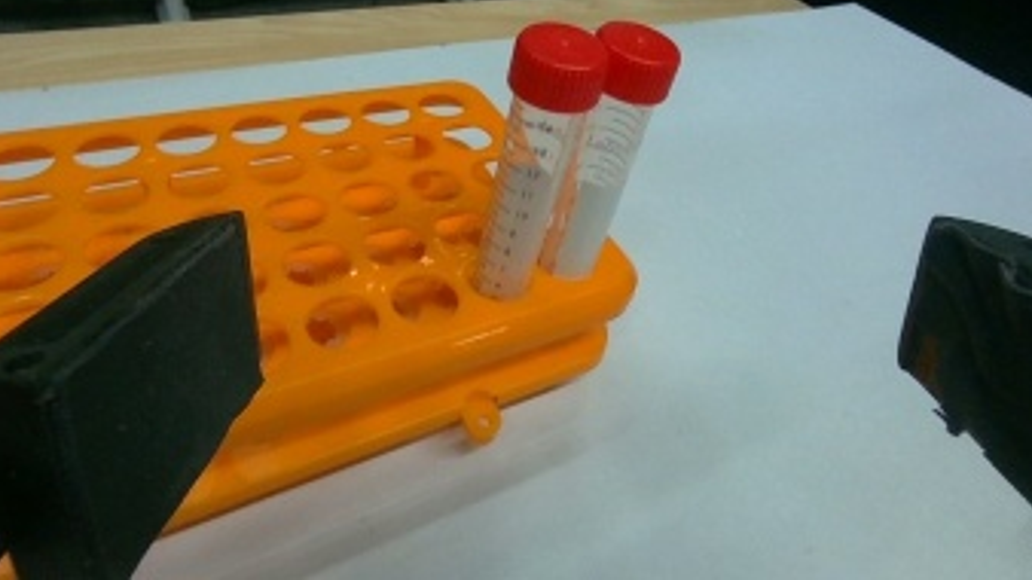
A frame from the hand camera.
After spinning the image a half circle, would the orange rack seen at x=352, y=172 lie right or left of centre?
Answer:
right
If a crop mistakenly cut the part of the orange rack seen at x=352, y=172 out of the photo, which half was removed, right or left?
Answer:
left
